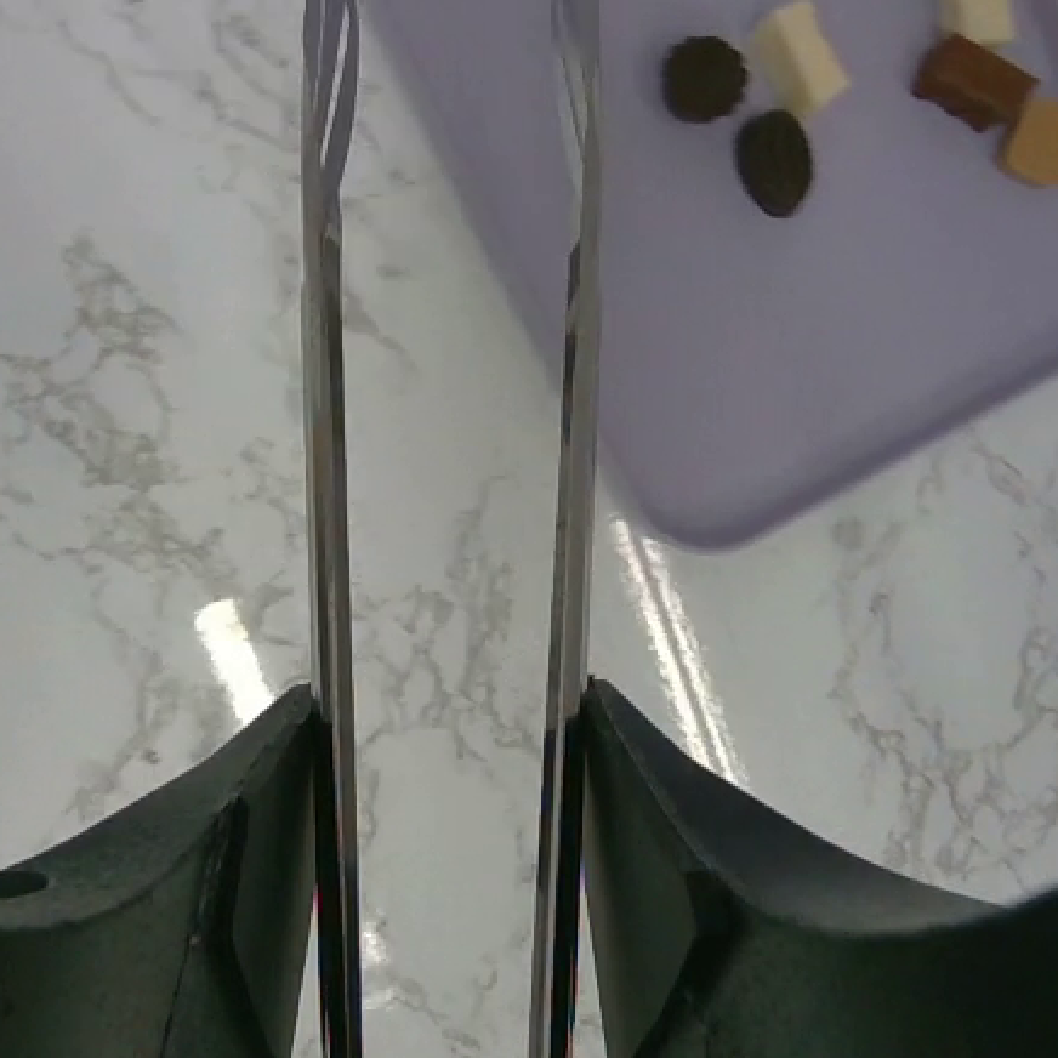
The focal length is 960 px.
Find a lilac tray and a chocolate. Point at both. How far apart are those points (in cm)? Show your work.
Lilac tray: pixel (780, 357), depth ≈ 35.6 cm
Chocolate: pixel (986, 90), depth ≈ 33.0 cm
Difference in the image plane ≈ 10.9 cm
Depth difference = 35.6 − 33.0 = 2.6 cm
Distance = √(difference in the image plane² + depth difference²) = √(10.9² + 2.6²) = 11.2 cm
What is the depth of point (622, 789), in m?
0.108
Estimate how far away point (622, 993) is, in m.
0.108
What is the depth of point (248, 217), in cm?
34.1
